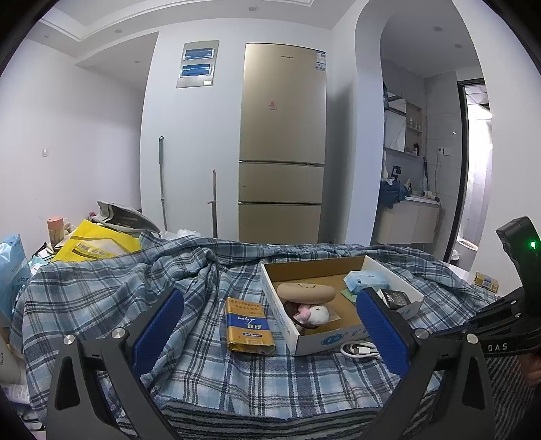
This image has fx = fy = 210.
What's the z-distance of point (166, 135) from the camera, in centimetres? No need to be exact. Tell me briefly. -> The distance between the lens and point (166, 135) is 151 centimetres.
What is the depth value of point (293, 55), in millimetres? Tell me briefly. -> From where the picture was taken, point (293, 55) is about 983 millimetres away.
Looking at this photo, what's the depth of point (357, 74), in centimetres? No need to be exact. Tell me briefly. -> The camera is separated from point (357, 74) by 111 centimetres.
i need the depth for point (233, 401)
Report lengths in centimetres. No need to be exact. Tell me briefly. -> The depth of point (233, 401) is 15 centimetres.
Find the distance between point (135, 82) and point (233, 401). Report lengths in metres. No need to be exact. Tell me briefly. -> Point (233, 401) lies at a distance from point (135, 82) of about 3.94 metres.
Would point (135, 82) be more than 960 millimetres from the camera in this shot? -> yes
